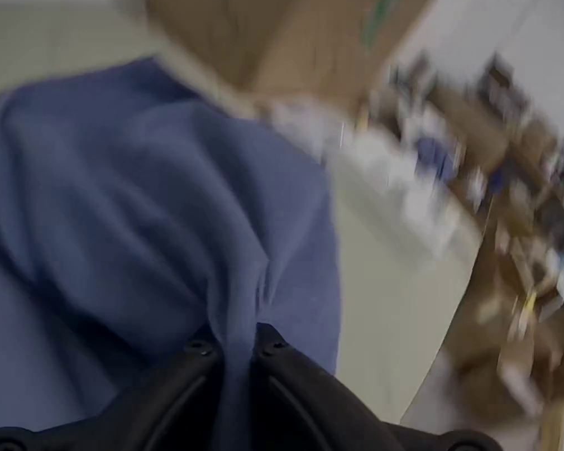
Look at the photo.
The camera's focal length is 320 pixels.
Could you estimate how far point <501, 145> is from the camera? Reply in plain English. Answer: 1206 millimeters.
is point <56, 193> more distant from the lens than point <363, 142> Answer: no
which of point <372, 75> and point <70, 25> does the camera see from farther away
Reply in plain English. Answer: Farther: point <372, 75>
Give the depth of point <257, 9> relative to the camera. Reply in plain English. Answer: Somewhere near 506 millimeters.
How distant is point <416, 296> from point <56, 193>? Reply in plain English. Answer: Looks like 489 millimeters.
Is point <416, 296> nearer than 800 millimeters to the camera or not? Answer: yes
